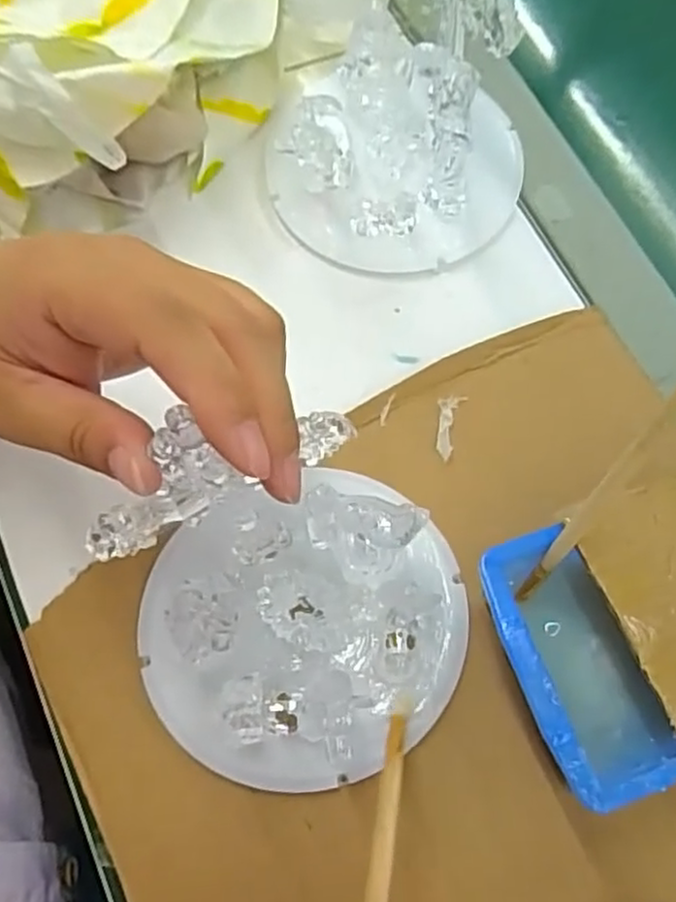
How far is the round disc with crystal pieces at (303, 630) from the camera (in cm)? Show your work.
Edges: (136, 630), (470, 630)
True size ~ 13.2 cm
Size in pixels = 470 - 136 = 334 px
Focal length ~ 700 px
Depth = focal length * true size / size in pixels = 700 * 13.2 / 334 = 27.7 cm
